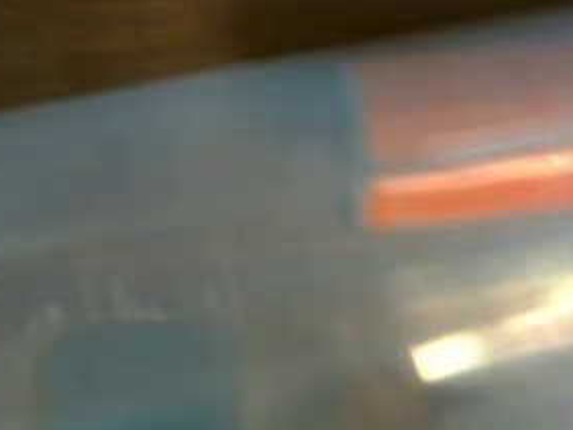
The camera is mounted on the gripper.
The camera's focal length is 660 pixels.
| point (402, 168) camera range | 14 centimetres |
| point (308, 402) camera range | 16 centimetres |
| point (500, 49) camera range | 13 centimetres |
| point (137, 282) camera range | 14 centimetres |
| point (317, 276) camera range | 15 centimetres |
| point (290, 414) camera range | 16 centimetres |
